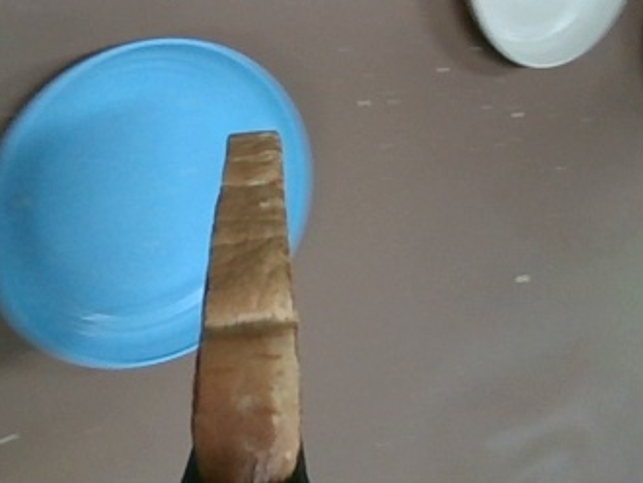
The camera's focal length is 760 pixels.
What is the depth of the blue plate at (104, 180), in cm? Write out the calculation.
Actual size ≈ 20.0 cm
Edge pixels: (11, 325), (263, 73)
Size in pixels = sqrt((263 - 11)^2 + (325 - 73)^2) = 356 px
Depth = focal length * actual size / size in pixels = 760 * 20.0 / 356 = 42.7 cm
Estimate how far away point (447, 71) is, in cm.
56.6
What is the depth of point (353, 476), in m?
0.640
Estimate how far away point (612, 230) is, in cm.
76.2
